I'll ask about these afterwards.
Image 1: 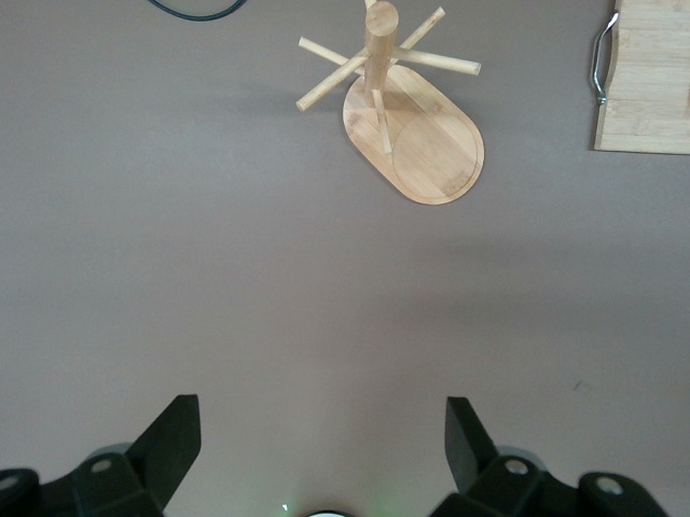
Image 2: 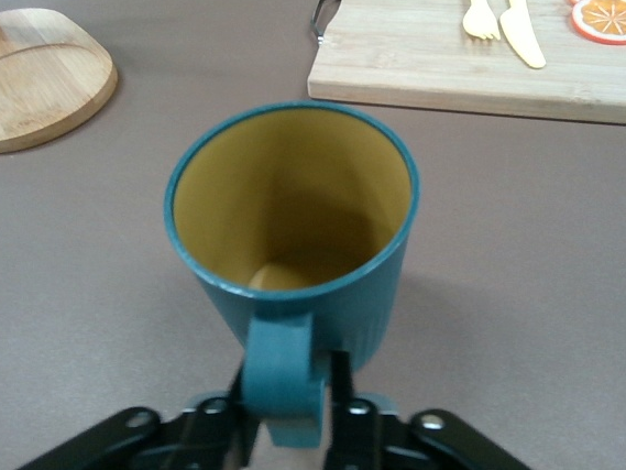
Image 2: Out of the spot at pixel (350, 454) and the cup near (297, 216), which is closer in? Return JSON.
{"result": "spot at pixel (350, 454)"}

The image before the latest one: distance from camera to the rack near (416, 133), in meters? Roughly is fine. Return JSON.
{"result_m": 0.58}

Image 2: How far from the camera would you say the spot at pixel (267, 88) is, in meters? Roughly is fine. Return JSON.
{"result_m": 0.33}

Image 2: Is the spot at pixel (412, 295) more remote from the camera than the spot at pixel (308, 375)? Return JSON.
{"result": true}

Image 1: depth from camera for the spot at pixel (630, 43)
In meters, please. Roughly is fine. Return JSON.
{"result_m": 0.55}

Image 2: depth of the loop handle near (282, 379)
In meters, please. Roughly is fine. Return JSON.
{"result_m": 0.11}

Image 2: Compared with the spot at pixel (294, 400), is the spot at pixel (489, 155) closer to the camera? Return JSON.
{"result": false}

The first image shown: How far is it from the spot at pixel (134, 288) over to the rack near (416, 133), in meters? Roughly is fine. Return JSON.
{"result_m": 0.48}

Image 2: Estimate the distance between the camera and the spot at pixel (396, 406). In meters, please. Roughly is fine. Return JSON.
{"result_m": 0.19}

